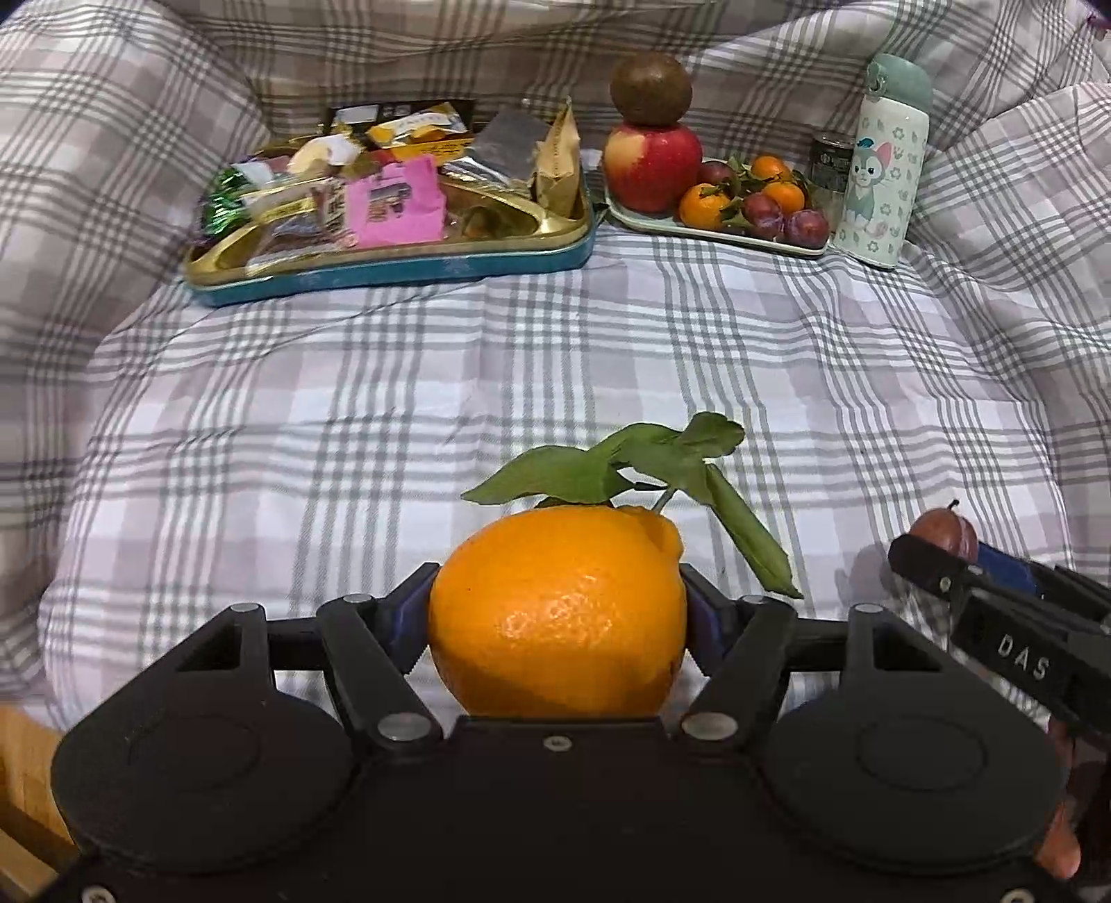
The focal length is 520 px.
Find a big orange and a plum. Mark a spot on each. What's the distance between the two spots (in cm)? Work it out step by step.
Big orange: at (557, 612), depth ≈ 10.5 cm
Plum: at (807, 230), depth ≈ 34.0 cm
Difference in the image plane ≈ 28.0 cm
Depth difference = 34.0 - 10.5 = 23.5 cm
Distance = √(difference in the image plane² + depth difference²) = √(28.0² + 23.5²) = 36.6 cm
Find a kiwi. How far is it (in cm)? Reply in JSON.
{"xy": [650, 86], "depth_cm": 28.2}
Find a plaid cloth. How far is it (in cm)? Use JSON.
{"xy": [287, 456], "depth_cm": 23.8}
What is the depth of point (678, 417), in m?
0.269
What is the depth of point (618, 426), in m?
0.265
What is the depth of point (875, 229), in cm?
34.4
